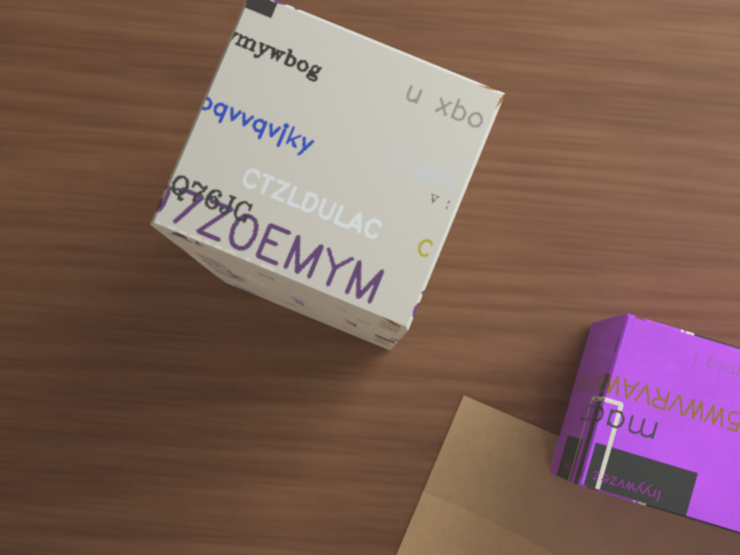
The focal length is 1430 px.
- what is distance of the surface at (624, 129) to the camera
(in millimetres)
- Looks like 587 millimetres.
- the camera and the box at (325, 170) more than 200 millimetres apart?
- yes
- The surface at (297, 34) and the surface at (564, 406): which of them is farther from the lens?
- That's the surface at (564, 406).
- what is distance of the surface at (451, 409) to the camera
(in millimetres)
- About 578 millimetres.
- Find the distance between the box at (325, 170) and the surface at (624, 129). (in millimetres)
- ~245 millimetres
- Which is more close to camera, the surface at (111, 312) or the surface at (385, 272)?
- It looks like the surface at (385, 272) is nearer.
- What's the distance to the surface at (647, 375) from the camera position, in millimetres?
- Looks like 502 millimetres.
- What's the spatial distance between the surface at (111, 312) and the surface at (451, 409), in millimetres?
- 143 millimetres or so.
